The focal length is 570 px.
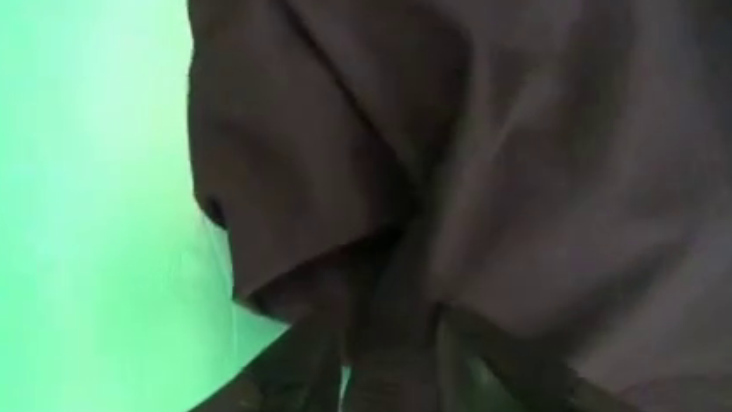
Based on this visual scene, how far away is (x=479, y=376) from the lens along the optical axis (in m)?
0.082

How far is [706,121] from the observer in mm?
136

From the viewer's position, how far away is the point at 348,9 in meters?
0.123

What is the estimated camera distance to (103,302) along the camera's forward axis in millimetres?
138

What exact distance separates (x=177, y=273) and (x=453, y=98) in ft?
0.261

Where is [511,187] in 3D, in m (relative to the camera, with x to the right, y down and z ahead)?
(0.030, -0.004, 0.124)

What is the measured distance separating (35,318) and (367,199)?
0.091m

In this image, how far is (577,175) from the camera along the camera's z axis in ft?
0.415

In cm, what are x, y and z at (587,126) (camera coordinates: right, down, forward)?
(4.8, -1.7, 12.8)

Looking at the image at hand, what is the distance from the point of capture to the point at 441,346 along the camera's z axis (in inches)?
4.09

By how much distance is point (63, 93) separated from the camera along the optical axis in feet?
0.437

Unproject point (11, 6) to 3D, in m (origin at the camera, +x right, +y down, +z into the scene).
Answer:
(-0.085, -0.048, 0.130)

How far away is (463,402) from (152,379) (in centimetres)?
8.9

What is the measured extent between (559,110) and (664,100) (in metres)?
0.025

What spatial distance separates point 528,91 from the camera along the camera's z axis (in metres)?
0.125

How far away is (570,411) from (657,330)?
3.13 inches

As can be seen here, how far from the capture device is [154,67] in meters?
0.136

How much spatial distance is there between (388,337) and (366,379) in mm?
10
